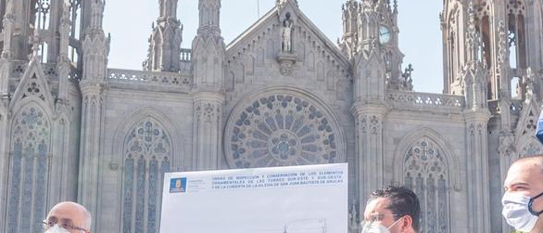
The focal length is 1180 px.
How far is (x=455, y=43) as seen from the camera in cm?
4349

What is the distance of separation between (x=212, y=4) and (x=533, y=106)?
1143 cm

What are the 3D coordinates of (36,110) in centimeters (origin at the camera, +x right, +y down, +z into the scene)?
(-721, -19, 3568)

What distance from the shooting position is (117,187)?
120 feet

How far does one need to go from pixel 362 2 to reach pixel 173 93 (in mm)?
7784

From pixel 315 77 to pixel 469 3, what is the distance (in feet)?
23.4

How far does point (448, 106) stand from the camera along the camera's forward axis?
133 feet

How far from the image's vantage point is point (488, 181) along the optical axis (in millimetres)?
39987

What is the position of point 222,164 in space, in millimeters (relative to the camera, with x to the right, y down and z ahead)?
(-1550, 1533, 37449)

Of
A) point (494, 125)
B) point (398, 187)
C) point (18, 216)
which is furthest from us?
point (494, 125)

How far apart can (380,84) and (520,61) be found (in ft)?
21.8

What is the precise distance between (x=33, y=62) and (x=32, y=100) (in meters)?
1.17

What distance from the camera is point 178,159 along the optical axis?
122 ft

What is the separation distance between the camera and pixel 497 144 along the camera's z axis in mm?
40642

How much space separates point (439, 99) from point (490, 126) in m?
2.10

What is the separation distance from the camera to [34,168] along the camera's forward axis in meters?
35.4

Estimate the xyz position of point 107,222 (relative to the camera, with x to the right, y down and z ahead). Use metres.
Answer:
(-5.10, 3.28, 36.29)

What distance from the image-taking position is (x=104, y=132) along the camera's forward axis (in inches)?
1439

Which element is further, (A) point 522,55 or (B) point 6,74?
(A) point 522,55

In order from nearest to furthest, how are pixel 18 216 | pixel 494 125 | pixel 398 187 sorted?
pixel 398 187, pixel 18 216, pixel 494 125

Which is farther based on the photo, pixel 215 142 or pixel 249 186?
pixel 215 142

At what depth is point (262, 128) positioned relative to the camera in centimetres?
3903

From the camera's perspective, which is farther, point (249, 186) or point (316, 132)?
point (316, 132)
